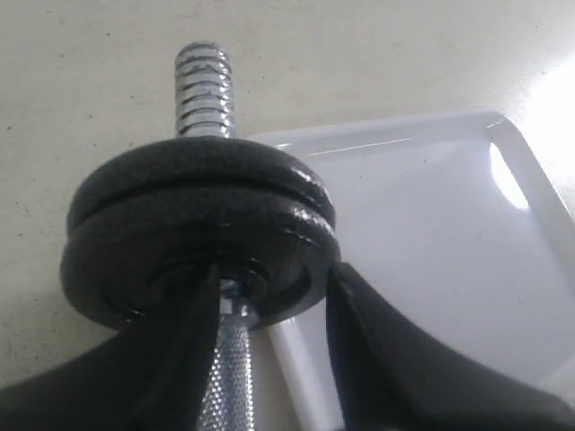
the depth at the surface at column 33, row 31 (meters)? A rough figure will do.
~0.22 metres
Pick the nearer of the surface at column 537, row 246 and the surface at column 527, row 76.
the surface at column 537, row 246
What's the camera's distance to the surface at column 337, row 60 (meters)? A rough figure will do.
~0.30 metres
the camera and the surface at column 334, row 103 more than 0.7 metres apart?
no
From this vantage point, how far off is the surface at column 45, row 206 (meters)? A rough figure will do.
~0.19 metres
